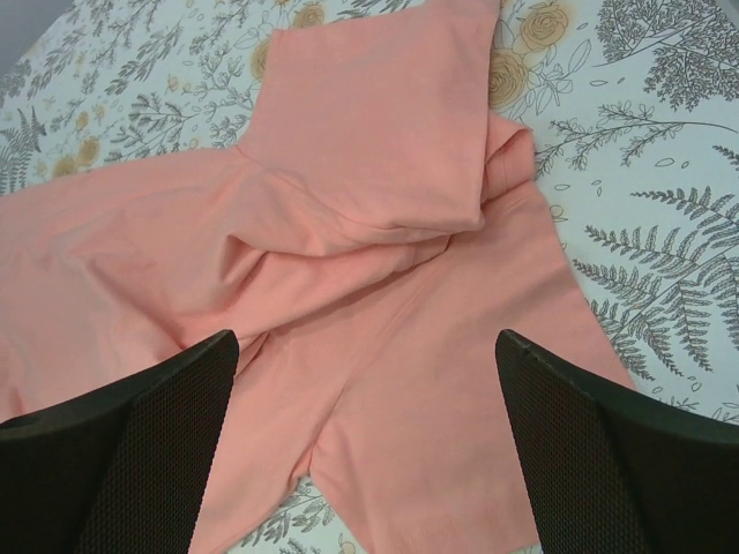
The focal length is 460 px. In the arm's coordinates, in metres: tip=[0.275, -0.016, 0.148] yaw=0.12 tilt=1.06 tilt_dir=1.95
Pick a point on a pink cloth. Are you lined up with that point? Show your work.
Pink cloth: pixel (335, 239)
Where the gripper would land if lowered straight down: (465, 341)
Error right in the picture ≈ -0.071 m
Error up in the picture ≈ 0.063 m
Picture right, in the arm's axes = (cos(yaw), sin(yaw)) = (cos(0.12), sin(0.12)) = (0.993, 0.120)
Picture up, in the arm's axes = (-sin(yaw), cos(yaw)) = (-0.120, 0.993)
Move = error right × picture right + error up × picture up = -0.071 × (0.993, 0.120) + 0.063 × (-0.120, 0.993) = (-0.078, 0.054) m
New position = tip + move = (0.275, -0.016) + (-0.078, 0.054) = (0.197, 0.038) m
Distance to move = √((-0.078)² + 0.054²) = 0.095 m
Lined up (within 0.02 m)? 0.095 ≥ 0.02, so no
